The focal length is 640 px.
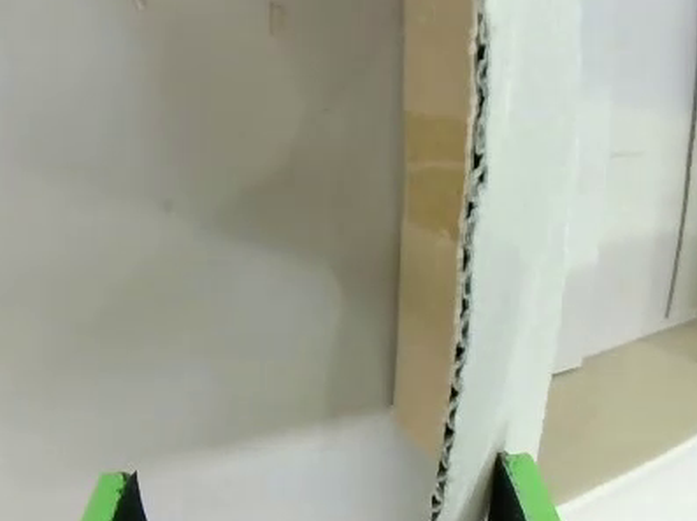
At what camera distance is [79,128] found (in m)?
0.23

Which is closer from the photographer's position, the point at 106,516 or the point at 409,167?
the point at 106,516

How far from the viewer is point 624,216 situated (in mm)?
308

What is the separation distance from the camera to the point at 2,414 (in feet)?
0.78

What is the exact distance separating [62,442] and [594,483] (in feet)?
0.74

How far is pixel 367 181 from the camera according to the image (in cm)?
29.9

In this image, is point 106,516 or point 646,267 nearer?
point 106,516

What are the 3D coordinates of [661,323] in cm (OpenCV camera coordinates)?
(19.1, 3.6, 35.6)

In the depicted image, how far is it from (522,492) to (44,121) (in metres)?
0.21

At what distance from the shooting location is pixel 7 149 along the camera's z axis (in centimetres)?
21.4

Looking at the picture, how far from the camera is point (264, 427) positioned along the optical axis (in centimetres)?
31.2

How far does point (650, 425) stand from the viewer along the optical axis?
260mm

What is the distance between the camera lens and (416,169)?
0.934 feet

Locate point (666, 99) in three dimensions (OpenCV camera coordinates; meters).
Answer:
(0.168, -0.085, 0.301)

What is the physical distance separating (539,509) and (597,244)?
0.677 ft

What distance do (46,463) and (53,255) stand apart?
98 millimetres

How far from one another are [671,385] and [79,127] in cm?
30.0

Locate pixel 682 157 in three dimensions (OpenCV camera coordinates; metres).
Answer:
(0.187, -0.058, 0.320)

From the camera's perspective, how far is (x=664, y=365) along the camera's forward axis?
1.033 ft

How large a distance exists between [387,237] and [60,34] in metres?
0.18
